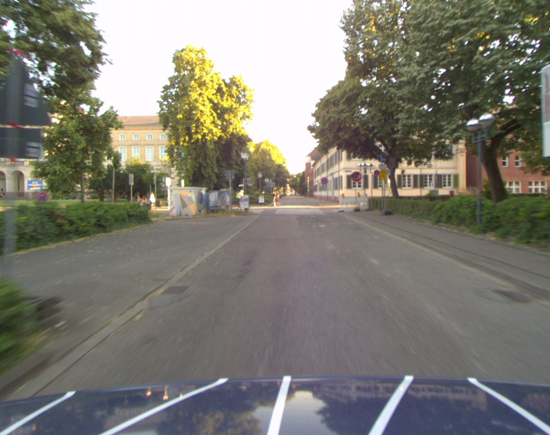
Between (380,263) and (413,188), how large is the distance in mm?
35117

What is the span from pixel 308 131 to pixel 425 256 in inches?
696

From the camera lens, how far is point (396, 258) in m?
9.21

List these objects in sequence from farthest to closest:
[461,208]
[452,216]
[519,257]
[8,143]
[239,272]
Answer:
1. [452,216]
2. [461,208]
3. [519,257]
4. [239,272]
5. [8,143]

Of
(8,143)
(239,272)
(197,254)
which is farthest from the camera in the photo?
(197,254)

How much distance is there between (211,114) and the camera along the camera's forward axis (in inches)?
1791

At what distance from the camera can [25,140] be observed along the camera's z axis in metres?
3.71

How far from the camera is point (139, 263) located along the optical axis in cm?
864

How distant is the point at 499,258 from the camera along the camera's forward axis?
27.0 feet

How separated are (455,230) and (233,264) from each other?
355 inches

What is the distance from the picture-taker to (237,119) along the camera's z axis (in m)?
46.9

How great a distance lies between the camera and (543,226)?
900 centimetres

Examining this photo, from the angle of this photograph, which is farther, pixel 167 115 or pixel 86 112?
pixel 167 115

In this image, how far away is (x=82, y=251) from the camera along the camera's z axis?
33.3 ft

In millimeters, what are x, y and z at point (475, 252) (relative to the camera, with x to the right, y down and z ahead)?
(5198, 889, 9218)

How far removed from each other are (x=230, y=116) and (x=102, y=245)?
37.8 meters

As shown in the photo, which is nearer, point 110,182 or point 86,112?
point 86,112

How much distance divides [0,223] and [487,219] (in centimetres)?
1196

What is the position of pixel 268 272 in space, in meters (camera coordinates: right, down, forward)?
(-0.12, 1.14, 7.64)

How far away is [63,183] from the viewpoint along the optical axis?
2377 centimetres

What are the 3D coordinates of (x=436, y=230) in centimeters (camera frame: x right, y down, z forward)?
(635, 48, 1395)

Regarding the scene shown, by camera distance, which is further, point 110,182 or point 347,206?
point 110,182

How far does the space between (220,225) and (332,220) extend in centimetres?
648
